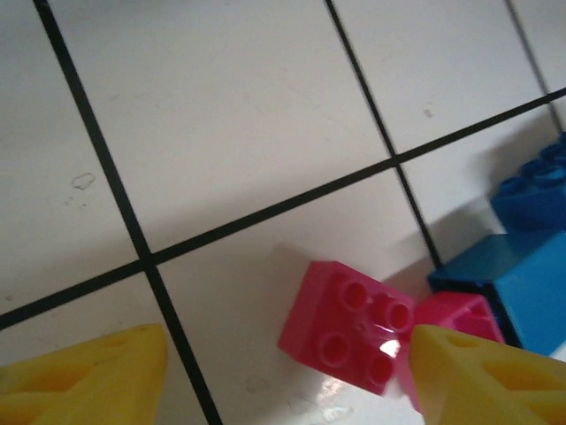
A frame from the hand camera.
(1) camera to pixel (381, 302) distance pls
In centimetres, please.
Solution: 10.6cm
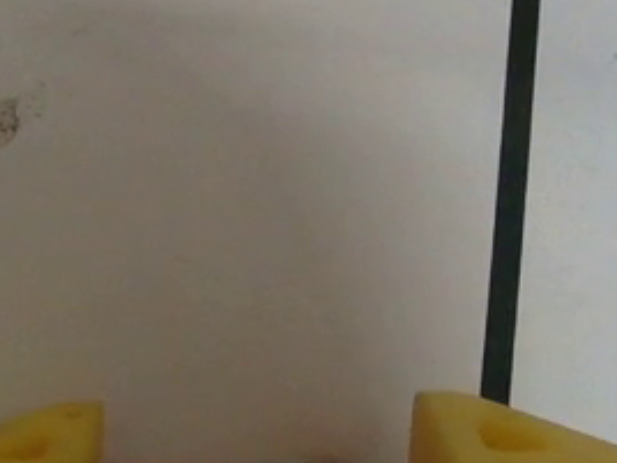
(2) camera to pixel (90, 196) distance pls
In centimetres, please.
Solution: 9.9cm
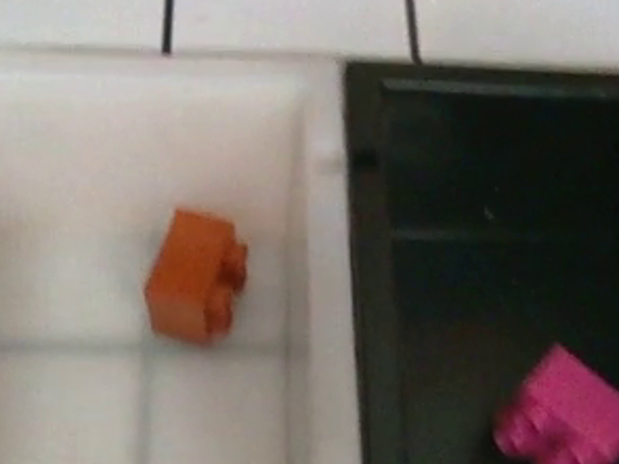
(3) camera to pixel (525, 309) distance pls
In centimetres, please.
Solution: 28.8cm
